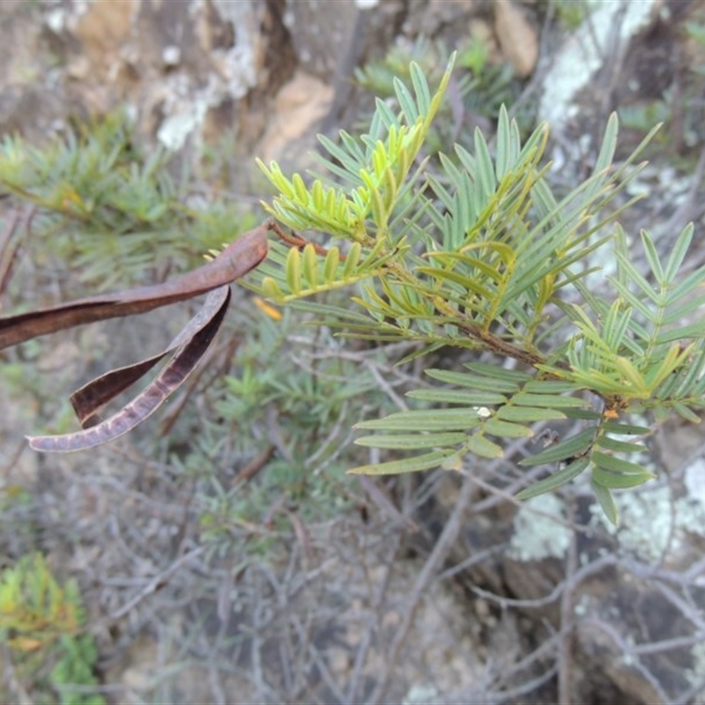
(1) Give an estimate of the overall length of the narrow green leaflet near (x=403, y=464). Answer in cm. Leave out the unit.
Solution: 3.0
